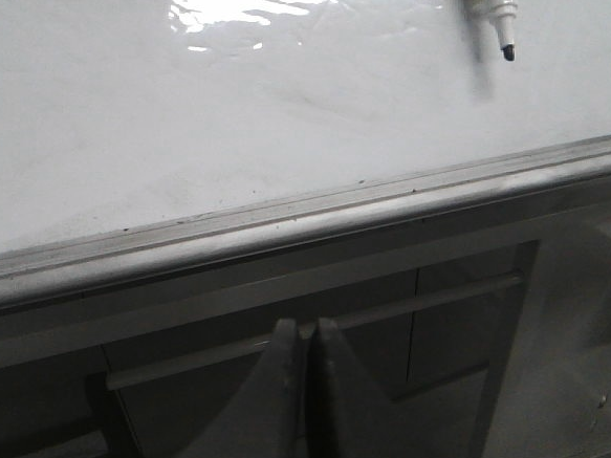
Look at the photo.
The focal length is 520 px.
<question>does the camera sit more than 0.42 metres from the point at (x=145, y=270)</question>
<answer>No.</answer>
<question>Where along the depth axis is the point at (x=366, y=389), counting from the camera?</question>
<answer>0.085 metres.</answer>
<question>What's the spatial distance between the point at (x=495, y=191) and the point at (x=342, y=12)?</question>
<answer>0.117 metres.</answer>
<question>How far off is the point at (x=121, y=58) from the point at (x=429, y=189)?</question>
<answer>0.155 metres.</answer>
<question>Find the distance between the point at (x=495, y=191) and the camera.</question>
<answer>0.257 metres.</answer>
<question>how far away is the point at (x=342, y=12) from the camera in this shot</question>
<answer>0.255 metres.</answer>
